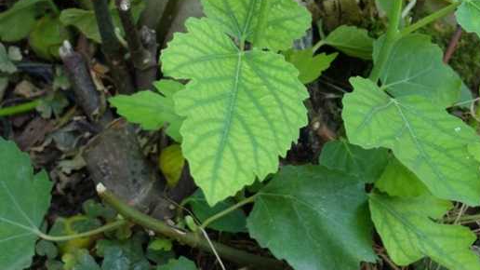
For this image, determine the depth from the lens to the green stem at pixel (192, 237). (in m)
Depth: 1.126 m.

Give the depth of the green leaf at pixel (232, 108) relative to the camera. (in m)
Close to 0.988 m.

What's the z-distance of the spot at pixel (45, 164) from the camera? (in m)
I'd estimate 1.255 m.

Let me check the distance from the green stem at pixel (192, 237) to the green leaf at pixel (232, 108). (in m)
About 0.189 m apart.

